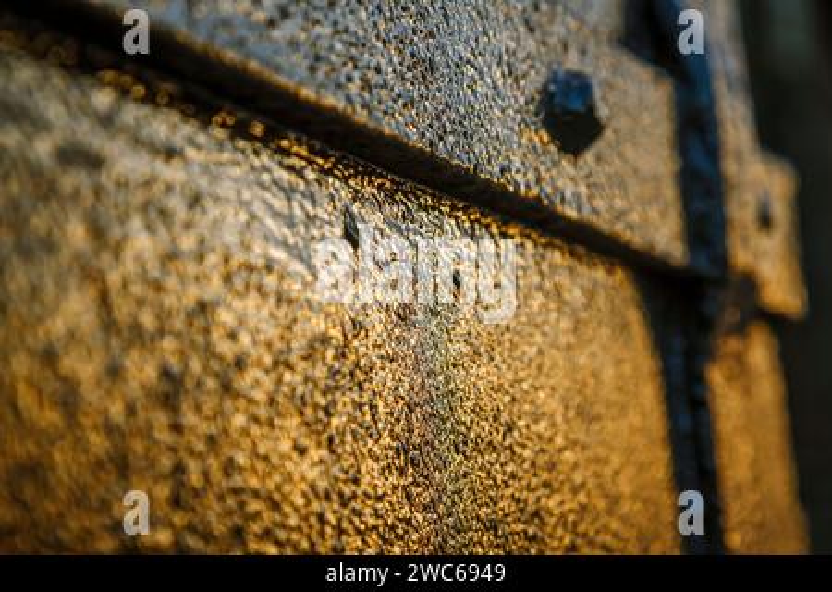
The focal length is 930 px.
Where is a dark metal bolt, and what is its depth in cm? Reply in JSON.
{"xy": [572, 111], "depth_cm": 29.0}
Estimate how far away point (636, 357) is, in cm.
34.4
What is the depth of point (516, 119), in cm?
27.9
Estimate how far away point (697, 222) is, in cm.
37.3
